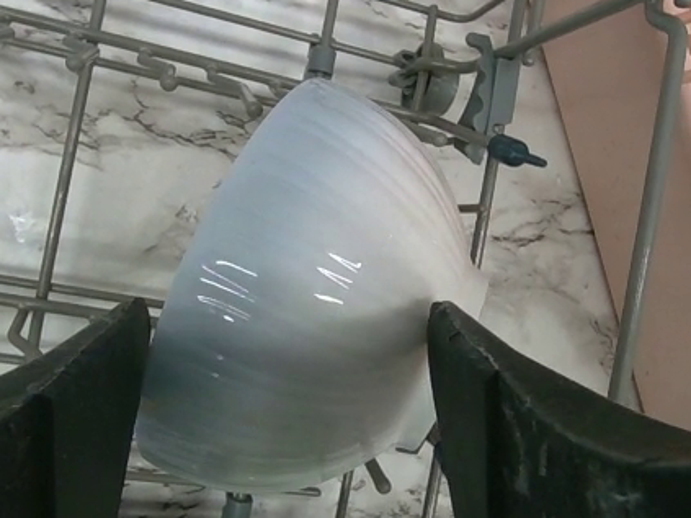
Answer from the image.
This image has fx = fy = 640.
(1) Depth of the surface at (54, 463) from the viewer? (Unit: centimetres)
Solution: 8.9 centimetres
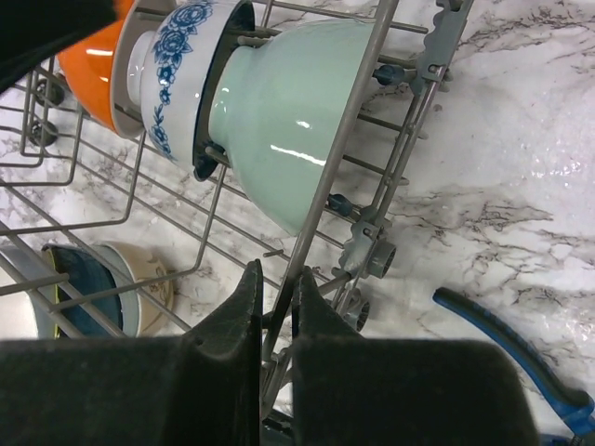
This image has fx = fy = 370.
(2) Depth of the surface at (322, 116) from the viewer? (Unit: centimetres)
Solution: 14.8 centimetres
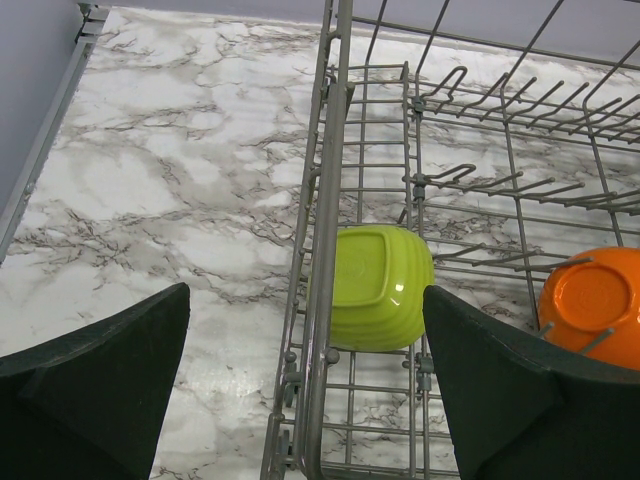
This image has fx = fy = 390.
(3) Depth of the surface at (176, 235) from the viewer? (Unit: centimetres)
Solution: 39.3 centimetres
